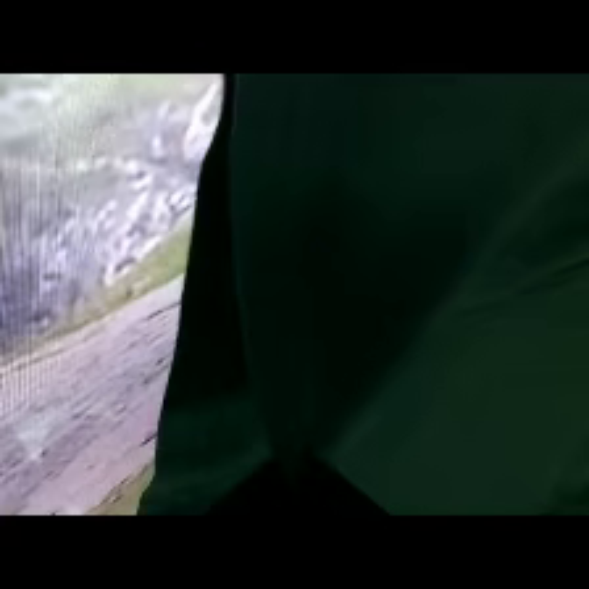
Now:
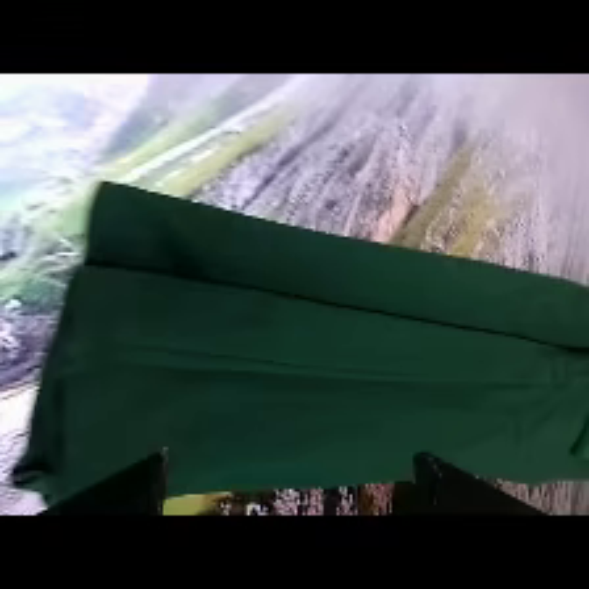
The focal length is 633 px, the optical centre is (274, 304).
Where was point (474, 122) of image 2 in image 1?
out of view
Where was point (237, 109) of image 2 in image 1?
out of view
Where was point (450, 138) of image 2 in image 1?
out of view
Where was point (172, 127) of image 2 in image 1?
out of view
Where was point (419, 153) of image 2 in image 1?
out of view
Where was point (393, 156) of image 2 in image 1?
out of view
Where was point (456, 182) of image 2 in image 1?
out of view
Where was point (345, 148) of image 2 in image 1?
out of view
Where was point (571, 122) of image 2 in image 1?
out of view
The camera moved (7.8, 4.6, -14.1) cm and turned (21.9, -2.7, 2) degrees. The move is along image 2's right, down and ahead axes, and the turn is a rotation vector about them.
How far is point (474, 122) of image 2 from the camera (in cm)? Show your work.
Match in image 1: out of view, so can't triangulate
Depth by eye ≈ 41.8 cm
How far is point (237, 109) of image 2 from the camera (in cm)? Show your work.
Match in image 1: out of view, so can't triangulate
Depth by eye ≈ 34.0 cm
